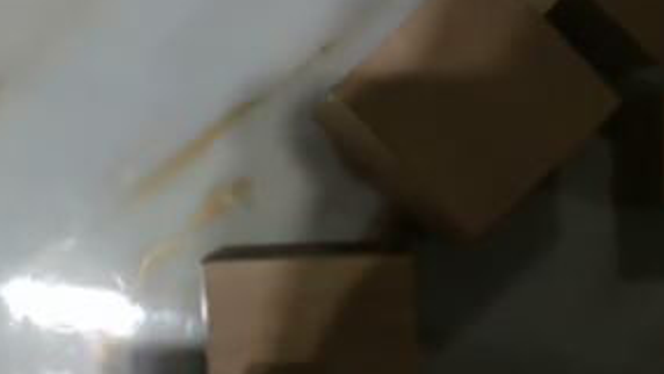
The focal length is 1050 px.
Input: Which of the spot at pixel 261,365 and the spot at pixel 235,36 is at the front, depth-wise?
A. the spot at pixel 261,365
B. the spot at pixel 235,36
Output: A. the spot at pixel 261,365
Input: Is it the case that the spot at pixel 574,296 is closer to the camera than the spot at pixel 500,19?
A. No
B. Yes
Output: A. No
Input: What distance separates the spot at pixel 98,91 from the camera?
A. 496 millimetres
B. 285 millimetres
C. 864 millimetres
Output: B. 285 millimetres
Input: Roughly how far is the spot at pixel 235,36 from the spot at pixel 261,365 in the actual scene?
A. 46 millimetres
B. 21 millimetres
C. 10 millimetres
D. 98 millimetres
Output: D. 98 millimetres
